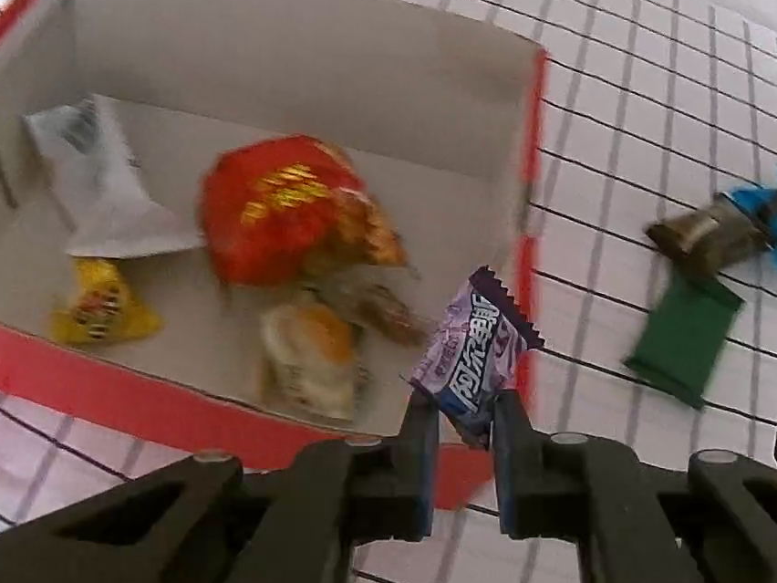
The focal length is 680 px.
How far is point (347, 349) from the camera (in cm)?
30.2
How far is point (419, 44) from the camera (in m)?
0.339
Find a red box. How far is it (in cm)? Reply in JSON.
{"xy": [125, 380], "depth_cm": 20.7}
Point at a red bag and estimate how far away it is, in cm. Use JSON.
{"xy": [289, 207], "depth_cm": 29.1}
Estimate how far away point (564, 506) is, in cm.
9.4
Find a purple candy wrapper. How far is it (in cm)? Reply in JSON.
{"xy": [473, 358], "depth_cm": 14.7}
